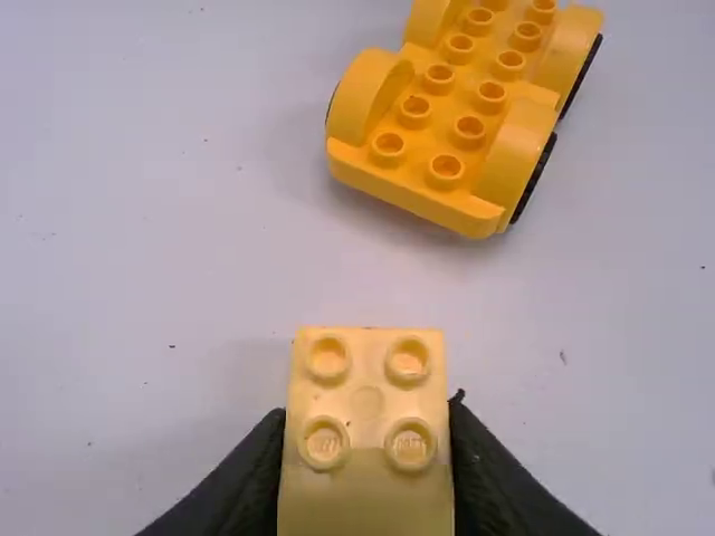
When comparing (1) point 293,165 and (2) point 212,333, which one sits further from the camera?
(1) point 293,165

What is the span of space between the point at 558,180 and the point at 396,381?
0.297 feet

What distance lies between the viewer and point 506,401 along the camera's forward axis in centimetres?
10.6

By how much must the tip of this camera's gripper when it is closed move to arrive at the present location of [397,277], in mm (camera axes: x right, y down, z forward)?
(8, -33, 27)

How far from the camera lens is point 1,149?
5.62 inches

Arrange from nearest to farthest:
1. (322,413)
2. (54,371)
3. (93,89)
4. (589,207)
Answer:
(322,413) → (54,371) → (589,207) → (93,89)

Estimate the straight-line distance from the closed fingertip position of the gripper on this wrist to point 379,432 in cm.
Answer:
1.1

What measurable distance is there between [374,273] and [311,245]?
0.020 m

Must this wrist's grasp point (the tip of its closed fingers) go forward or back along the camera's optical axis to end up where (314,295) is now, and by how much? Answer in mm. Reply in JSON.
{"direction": "forward", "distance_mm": 24}

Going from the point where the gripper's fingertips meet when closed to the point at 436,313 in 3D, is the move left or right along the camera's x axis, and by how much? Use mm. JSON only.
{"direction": "right", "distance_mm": 18}

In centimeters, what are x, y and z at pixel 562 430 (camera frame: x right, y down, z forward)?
(4.7, 3.8, 10.3)

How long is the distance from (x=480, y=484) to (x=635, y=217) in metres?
0.104

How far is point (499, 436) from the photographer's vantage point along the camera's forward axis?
103 mm

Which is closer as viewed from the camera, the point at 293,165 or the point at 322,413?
the point at 322,413

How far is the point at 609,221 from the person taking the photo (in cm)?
13.1

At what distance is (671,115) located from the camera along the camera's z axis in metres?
0.153

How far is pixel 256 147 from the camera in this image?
14.4cm

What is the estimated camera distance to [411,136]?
4.69 inches

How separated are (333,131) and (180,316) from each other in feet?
0.212

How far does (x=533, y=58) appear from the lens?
0.436ft

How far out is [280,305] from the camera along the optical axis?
0.118 m

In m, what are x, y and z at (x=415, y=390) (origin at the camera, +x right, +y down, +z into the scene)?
(0.010, 0.024, 0.088)

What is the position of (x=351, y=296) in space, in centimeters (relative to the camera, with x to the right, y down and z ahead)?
(-0.4, 0.7, 11.9)

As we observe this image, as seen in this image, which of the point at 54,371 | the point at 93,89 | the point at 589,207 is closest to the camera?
the point at 54,371

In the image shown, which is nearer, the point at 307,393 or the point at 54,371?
the point at 307,393

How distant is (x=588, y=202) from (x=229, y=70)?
0.134 m

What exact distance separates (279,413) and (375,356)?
2.3 cm
